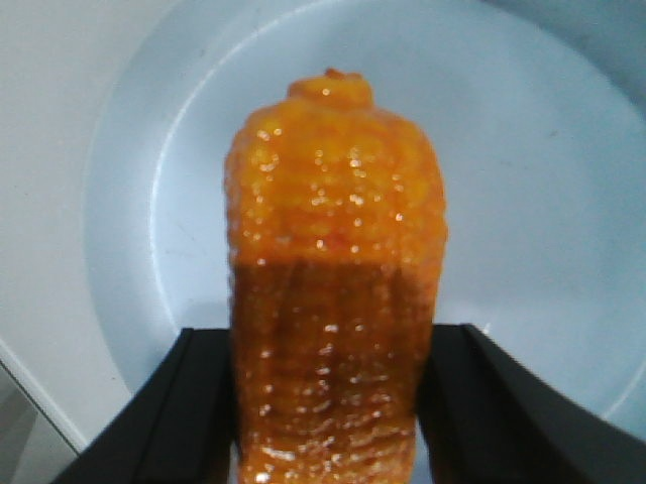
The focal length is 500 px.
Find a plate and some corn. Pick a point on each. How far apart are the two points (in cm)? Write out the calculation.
Plate: pixel (526, 95), depth ≈ 12.9 cm
Corn: pixel (335, 196), depth ≈ 8.6 cm
Offset in the image plane ≈ 5.8 cm
Depth offset = 12.9 - 8.6 = 4.3 cm
Distance = √(offset in the image plane² + depth offset²) = √(5.8² + 4.3²) = 7.2 cm
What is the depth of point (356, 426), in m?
0.09
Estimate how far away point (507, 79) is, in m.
0.13
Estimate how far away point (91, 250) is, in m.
0.16
